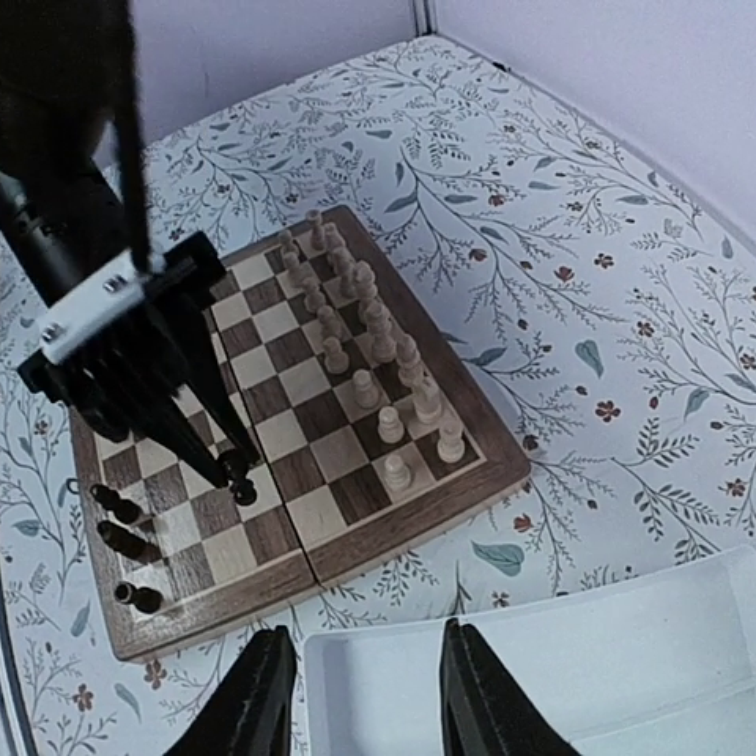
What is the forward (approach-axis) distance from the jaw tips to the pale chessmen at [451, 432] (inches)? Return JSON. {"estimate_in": 7.6}
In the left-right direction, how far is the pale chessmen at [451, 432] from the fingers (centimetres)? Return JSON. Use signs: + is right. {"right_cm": 5.2}
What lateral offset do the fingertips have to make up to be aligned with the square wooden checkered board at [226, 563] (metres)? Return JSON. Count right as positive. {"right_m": -0.080}
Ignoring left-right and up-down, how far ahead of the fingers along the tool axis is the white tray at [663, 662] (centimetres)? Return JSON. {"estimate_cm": 8.9}
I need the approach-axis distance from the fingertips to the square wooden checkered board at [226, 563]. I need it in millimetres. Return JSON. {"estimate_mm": 166}
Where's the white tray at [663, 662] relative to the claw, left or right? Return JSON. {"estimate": "right"}
